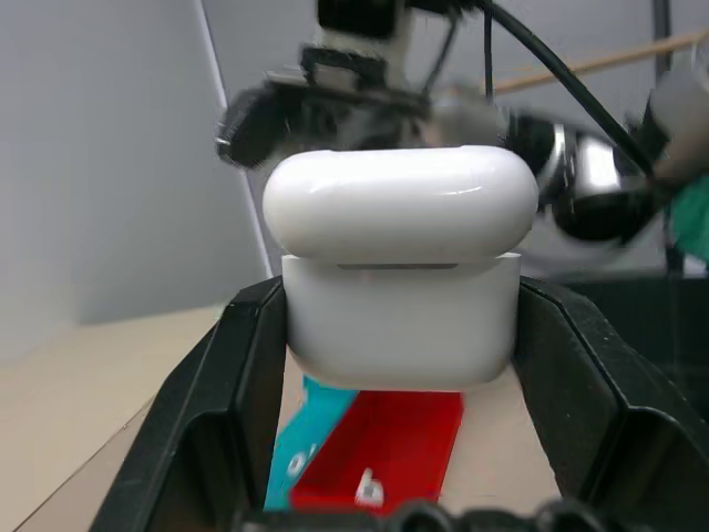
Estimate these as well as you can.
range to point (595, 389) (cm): 6.2
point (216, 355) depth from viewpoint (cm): 6.8
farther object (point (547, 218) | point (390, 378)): point (547, 218)
